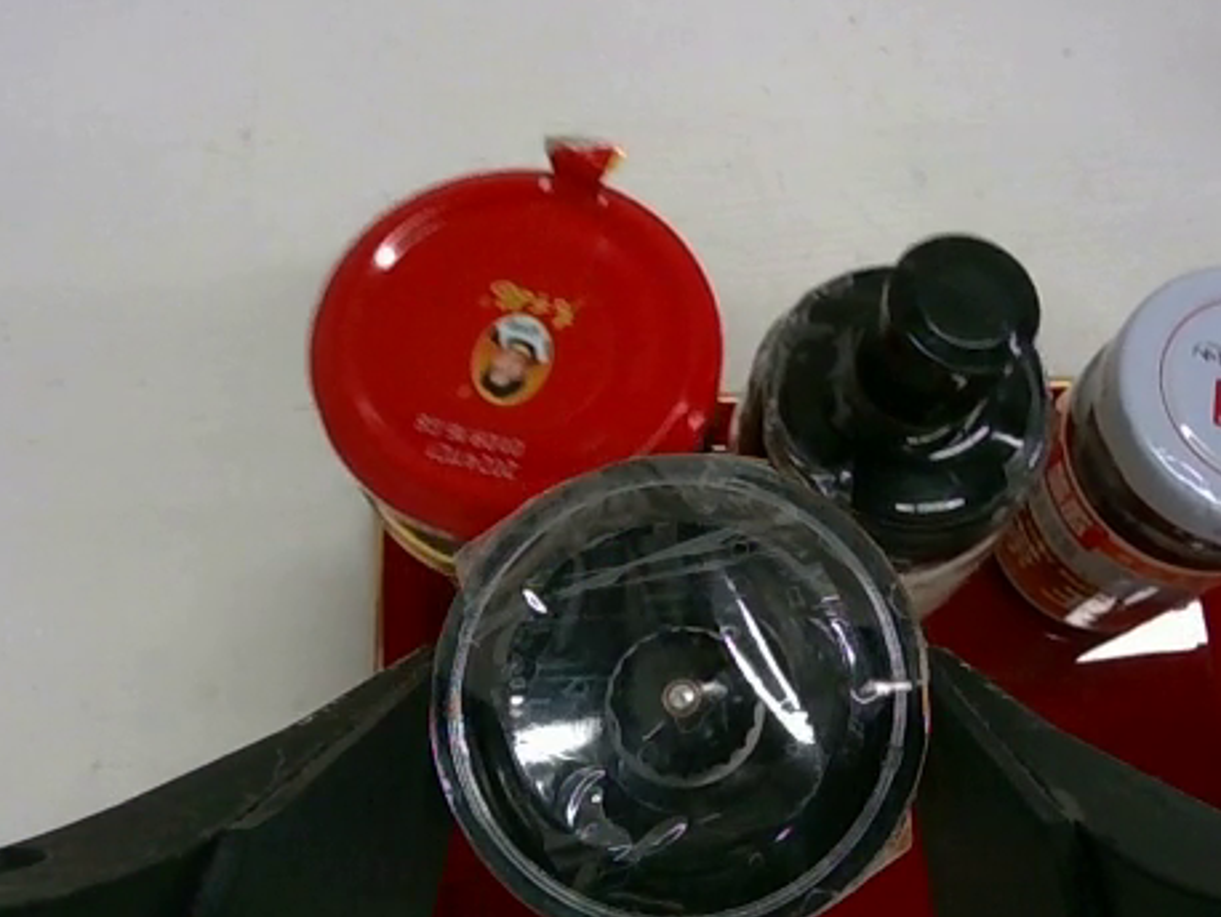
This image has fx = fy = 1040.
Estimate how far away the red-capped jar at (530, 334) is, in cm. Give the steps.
True span ≈ 6.4 cm
Edges: (327, 433), (692, 256)
Apparent span = sqrt((692 - 327)^2 + (433 - 256)^2) = 406 px
Distance from the camera = focal length * true span / apparent span = 1040 * 6.4 / 406 = 16.4 cm
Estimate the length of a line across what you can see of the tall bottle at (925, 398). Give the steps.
True span ≈ 5.4 cm
Edges: (810, 294), (1025, 489)
Apparent span = sqrt((1025 - 810)^2 + (489 - 294)^2) = 290 px
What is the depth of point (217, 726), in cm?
27.8
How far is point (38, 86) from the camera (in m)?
0.334
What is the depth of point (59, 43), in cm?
33.9
